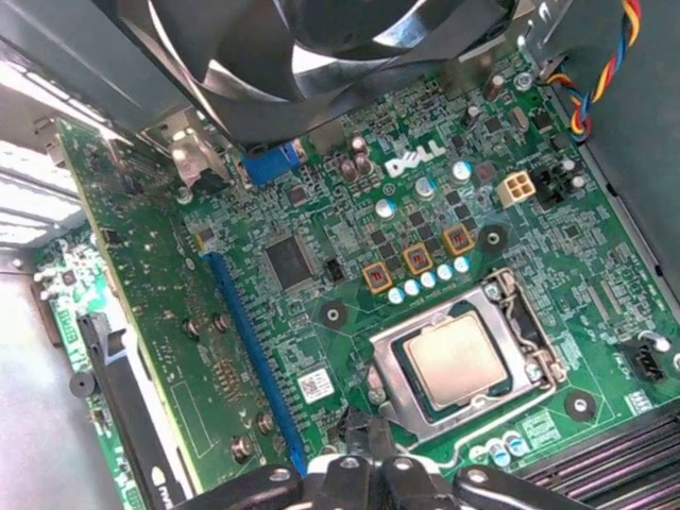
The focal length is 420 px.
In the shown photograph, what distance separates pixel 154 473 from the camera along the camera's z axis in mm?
114

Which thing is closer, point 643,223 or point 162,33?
point 162,33

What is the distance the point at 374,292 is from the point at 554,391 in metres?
0.082

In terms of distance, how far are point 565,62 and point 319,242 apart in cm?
12.6

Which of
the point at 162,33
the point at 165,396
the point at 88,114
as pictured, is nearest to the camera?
the point at 162,33

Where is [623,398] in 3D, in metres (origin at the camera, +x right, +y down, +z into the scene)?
(0.115, 0.056, 0.169)

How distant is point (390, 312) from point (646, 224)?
0.379ft

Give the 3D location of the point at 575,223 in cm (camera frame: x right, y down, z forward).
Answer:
(10.0, -1.6, 17.8)

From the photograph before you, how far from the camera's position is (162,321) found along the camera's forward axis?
12.7 centimetres

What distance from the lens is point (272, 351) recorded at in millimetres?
186

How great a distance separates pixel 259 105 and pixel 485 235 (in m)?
0.109

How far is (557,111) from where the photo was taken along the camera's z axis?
0.183 m

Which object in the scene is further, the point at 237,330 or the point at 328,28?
the point at 237,330

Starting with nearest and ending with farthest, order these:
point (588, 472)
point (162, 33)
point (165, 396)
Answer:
point (162, 33) → point (165, 396) → point (588, 472)

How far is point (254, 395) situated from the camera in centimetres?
16.1

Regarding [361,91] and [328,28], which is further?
[361,91]

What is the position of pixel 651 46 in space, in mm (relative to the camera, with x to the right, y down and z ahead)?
(101, -69, 134)

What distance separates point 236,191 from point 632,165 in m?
0.169

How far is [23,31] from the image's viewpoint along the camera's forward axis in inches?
4.01

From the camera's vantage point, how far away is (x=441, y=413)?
170 mm

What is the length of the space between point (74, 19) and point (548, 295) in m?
0.187

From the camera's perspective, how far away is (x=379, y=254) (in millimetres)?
185

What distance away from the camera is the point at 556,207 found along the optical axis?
179mm
